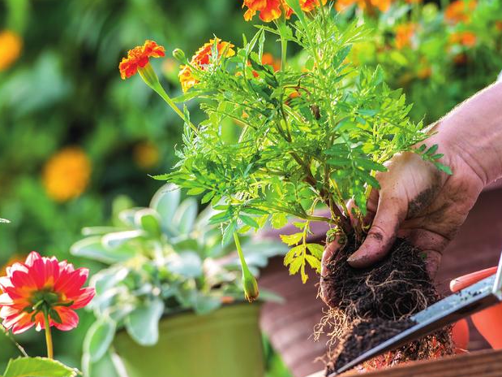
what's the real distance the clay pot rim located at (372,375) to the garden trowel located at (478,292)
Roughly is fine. roughly 15 centimetres
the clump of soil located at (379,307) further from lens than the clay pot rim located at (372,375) yes
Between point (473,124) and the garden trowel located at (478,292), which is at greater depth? point (473,124)
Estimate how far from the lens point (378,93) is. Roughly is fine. roughly 120 centimetres
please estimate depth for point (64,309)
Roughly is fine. roughly 125 centimetres
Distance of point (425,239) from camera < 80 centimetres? no
